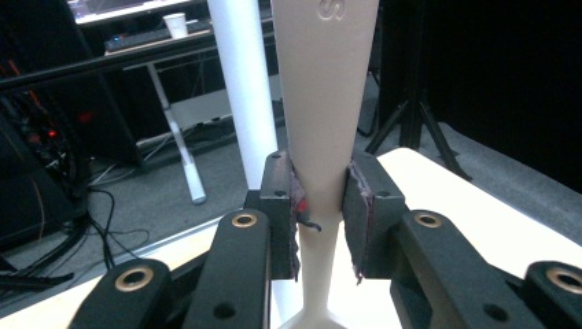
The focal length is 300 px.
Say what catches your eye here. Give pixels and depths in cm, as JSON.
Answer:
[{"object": "white pole", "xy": [240, 82], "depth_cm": 13.4}, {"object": "beige slotted spoon", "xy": [323, 103], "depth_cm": 7.5}]

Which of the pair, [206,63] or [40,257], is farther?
[206,63]

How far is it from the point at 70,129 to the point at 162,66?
662 millimetres

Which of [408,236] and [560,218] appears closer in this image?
[408,236]

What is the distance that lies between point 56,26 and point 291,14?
1.635 meters

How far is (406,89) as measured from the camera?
1439 millimetres

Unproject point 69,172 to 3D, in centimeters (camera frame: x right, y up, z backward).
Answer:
(-113.2, -3.7, -150.9)

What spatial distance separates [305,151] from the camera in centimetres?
8.6

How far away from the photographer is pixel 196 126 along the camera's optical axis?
81.61 inches

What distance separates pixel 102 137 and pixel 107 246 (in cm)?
63.0

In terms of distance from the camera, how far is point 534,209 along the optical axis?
1.187 meters

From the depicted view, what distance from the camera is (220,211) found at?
4.524ft

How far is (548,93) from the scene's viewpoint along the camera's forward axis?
1.139 metres

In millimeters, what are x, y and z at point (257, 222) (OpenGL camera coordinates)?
(-8, -14, -71)

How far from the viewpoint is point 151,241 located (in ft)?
4.194

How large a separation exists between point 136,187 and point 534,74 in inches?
74.98

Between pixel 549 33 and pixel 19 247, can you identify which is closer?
pixel 549 33

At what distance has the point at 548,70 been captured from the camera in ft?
3.648
